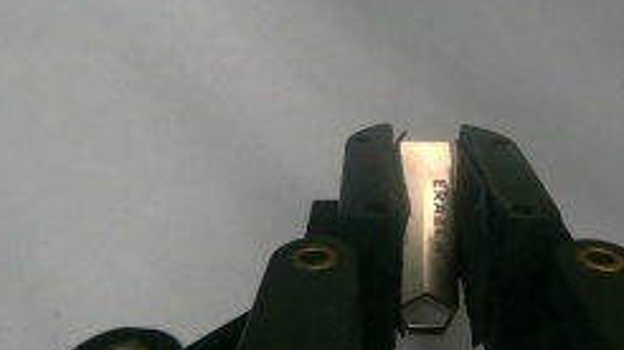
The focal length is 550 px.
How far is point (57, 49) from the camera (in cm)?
14.4
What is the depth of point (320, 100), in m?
0.14
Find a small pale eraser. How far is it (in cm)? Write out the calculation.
Position in the image: (429, 237)
Edges: (427, 140), (430, 333)
Apparent size = √((430 - 427)² + (333 - 140)²) = 193 px
Actual size ≈ 3.3 cm
Distance from the camera = focal length × actual size / apparent size = 550 × 3.3 / 193 = 9.4 cm
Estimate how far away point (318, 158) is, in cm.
12.8
